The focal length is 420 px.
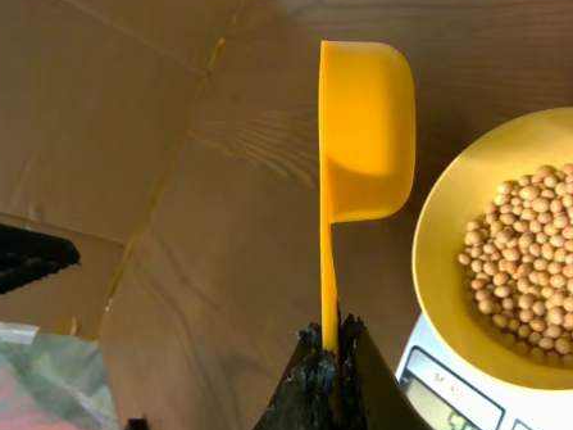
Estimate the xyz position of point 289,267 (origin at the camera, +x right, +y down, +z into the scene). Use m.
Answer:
(0.004, 0.055, 0.436)

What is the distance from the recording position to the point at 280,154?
1.724 ft

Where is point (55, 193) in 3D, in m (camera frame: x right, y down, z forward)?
(-0.416, -0.039, 0.792)

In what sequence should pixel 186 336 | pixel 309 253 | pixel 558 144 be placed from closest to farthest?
pixel 558 144 < pixel 309 253 < pixel 186 336

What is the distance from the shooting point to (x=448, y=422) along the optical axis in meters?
0.233

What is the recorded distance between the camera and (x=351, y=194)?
127 mm

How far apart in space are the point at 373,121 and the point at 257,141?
47.8 centimetres

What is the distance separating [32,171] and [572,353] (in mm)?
832

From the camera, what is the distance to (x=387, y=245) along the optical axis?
0.338 m

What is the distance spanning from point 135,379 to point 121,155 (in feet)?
1.342

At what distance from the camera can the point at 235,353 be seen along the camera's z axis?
46.4cm

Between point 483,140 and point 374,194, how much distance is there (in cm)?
10.0

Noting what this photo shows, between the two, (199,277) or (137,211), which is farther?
(137,211)

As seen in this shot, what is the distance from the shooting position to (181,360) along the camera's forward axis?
55.9 centimetres

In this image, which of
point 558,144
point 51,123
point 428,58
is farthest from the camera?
point 51,123

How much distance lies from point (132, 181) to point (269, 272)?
496 millimetres

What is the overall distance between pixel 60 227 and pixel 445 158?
0.738 m

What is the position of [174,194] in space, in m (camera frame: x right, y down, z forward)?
(-0.201, -0.037, 0.781)

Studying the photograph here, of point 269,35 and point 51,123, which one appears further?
point 51,123

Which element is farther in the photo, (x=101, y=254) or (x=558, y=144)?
(x=101, y=254)

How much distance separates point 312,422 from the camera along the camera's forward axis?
6.5 centimetres

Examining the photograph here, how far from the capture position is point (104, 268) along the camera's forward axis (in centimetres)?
86.9

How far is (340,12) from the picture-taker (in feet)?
1.709
